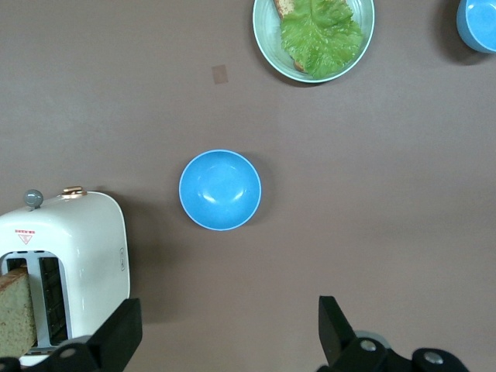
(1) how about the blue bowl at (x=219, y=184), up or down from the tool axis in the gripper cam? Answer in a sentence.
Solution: Judging by the wrist camera, the tool tip reaches alignment with the blue bowl at (x=219, y=184) by moving up.
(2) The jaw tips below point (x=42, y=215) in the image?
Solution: Yes.
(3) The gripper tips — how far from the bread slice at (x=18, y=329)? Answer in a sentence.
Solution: The bread slice at (x=18, y=329) sits 37.5 cm from the gripper's fingertips.
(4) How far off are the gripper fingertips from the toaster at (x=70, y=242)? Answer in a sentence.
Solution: From the end effector fingertips to the toaster at (x=70, y=242) it is 32.1 cm.
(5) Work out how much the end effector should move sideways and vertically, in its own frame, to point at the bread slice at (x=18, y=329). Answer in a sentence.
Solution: To center the bread slice at (x=18, y=329) on the tool axis, the gripper moves 28.5 cm left and 13.5 cm down.
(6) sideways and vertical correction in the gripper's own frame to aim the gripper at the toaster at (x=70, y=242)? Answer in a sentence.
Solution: Aligning the claw with the toaster at (x=70, y=242) in the gripper's frame takes 22.7 cm left and 2.7 cm down.
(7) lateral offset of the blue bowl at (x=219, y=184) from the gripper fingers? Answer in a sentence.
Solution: The side offset from the fingertips to the blue bowl at (x=219, y=184) works out to 4.5 cm left.
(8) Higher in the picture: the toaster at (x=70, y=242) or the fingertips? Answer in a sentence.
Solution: The toaster at (x=70, y=242) is higher in the picture.
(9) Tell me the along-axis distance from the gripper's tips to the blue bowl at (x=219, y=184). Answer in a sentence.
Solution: The approach depth from the fingertips to the blue bowl at (x=219, y=184) is about 37.4 cm.
